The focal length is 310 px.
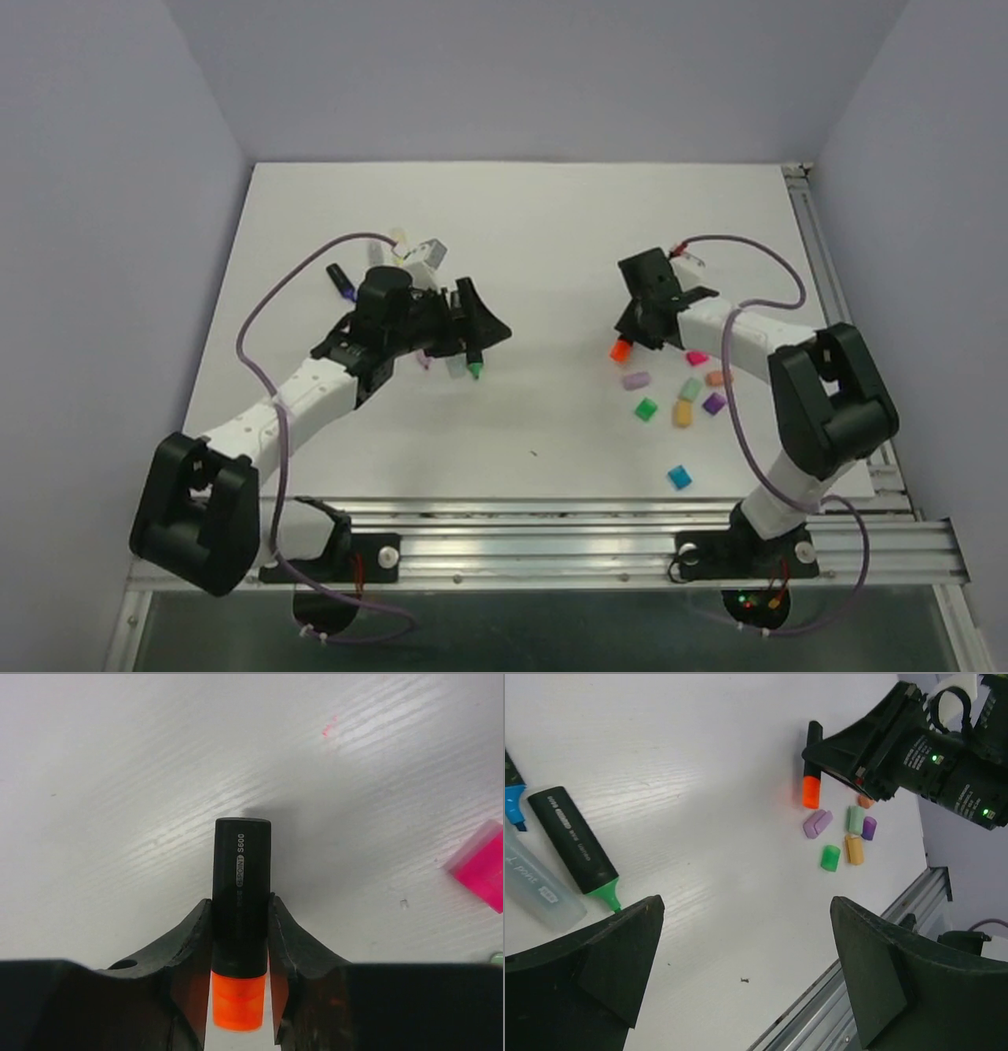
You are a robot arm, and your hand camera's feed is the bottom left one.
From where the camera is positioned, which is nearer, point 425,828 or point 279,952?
point 279,952

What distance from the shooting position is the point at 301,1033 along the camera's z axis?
5.8 cm

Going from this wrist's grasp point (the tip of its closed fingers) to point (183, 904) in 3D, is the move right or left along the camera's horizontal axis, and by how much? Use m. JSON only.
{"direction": "left", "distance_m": 0.034}

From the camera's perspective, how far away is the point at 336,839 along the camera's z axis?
15.1 centimetres

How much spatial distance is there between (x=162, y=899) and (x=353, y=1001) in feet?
0.525

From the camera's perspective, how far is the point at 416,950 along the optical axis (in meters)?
0.158

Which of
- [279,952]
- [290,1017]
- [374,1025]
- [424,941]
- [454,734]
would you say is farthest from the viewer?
[424,941]

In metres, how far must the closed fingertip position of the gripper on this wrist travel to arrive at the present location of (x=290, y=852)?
0.036

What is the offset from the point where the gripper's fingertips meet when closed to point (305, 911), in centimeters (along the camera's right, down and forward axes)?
(3.3, 0.6, 1.5)

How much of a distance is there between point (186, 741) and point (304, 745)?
0.057 metres

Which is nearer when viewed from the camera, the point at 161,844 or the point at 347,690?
the point at 347,690

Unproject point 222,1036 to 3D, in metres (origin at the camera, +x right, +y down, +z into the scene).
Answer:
(-0.020, 0.112, 0.199)

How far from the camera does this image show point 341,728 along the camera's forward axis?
0.136 meters

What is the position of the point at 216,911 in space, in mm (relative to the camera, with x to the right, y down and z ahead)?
(-16, 21, 138)

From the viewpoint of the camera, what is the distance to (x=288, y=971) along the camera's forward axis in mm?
65

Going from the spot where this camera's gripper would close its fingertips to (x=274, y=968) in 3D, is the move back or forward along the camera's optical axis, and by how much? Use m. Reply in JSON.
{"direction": "back", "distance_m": 0.063}

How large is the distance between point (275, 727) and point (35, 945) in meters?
0.209

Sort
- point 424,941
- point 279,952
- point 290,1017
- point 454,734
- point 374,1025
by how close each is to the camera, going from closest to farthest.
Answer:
point 374,1025 < point 290,1017 < point 279,952 < point 454,734 < point 424,941

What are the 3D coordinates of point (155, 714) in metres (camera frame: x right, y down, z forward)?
(-0.047, -0.073, 0.150)

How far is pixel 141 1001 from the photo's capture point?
0.165 feet

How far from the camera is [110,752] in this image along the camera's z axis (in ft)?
0.524

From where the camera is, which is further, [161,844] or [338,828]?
[161,844]

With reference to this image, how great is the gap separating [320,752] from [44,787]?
0.500 ft

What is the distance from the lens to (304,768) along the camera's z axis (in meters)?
0.144

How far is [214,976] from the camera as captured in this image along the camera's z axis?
14.8cm

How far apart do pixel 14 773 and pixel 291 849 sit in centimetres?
16.2
